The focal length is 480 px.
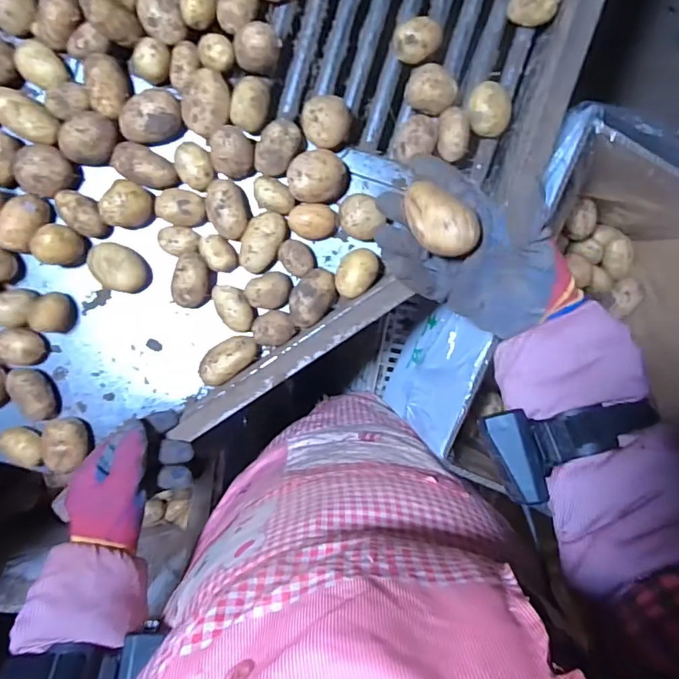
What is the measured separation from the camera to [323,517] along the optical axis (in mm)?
383

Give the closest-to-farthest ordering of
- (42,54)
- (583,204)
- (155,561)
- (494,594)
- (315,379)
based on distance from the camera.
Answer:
(494,594) → (42,54) → (583,204) → (155,561) → (315,379)

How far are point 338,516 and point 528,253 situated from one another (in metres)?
0.250

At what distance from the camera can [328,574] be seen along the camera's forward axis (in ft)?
0.820

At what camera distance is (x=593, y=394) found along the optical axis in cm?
34.9

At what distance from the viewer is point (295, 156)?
48.0cm

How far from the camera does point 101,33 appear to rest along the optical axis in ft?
1.454

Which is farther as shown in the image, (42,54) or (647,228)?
(647,228)

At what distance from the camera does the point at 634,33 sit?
4.805 ft

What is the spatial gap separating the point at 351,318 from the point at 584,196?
394 millimetres

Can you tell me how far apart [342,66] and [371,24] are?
0.050 meters

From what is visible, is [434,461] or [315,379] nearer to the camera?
[434,461]

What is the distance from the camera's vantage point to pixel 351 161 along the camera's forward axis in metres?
0.513

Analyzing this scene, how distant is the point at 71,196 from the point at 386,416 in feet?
1.504

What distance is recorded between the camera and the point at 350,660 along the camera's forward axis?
0.186 m

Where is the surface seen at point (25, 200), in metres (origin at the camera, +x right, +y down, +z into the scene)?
(-0.314, -0.139, 0.476)

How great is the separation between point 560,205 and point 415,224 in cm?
20.9

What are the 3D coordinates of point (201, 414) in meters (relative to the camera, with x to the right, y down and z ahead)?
(-0.140, 0.076, 0.487)

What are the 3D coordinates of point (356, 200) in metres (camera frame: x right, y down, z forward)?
(0.017, -0.141, 0.483)

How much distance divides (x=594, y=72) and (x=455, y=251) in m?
1.638

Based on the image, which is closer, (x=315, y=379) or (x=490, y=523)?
(x=490, y=523)

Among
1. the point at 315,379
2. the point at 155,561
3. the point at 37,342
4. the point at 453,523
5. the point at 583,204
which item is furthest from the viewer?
the point at 315,379

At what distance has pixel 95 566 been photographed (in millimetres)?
382
